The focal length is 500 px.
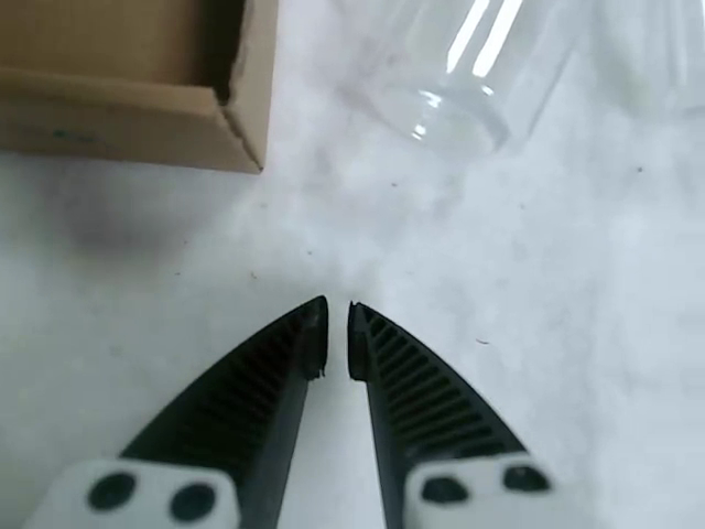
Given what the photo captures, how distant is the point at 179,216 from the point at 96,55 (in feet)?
0.185

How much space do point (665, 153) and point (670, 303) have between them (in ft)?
0.154

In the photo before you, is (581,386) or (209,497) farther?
(581,386)

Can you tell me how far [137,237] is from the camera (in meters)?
0.153

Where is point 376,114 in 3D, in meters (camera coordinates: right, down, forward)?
(0.009, -0.045, 0.157)

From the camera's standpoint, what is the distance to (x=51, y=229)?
153 mm

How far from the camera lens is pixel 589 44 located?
159 mm

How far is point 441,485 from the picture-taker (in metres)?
0.079

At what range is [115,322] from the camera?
152 mm

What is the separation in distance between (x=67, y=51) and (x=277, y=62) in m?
0.065

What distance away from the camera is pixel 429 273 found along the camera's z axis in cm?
15.4

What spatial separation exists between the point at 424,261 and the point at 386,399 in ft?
0.208

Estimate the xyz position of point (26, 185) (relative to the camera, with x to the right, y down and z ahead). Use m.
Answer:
(-0.098, -0.022, 0.154)

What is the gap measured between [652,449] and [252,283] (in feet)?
0.431

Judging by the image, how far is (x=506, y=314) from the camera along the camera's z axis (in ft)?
0.505

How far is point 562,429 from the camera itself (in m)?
0.152

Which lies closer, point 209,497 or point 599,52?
point 209,497

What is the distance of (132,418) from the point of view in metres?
0.150

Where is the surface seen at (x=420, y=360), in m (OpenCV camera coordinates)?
(0.016, 0.023, 0.111)

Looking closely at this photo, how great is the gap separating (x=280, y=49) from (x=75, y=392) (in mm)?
122

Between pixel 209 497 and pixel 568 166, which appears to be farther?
pixel 568 166
